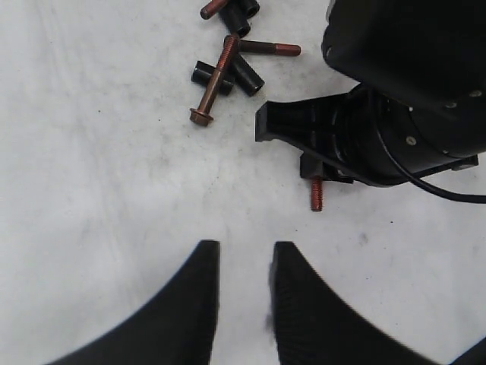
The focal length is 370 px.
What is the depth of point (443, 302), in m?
0.33
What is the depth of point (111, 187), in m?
0.27
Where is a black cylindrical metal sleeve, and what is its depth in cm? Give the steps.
Position in the image: (248, 80)
Endpoints: (232, 62), (258, 90)
Size in the image = √((258 − 232)² + (90 − 62)²) = 38 px
Real size ≈ 3.1 cm
Depth = focal length × real size ÷ size in the image = 370 × 3.1 ÷ 38 = 30.2 cm
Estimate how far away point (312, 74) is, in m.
0.35
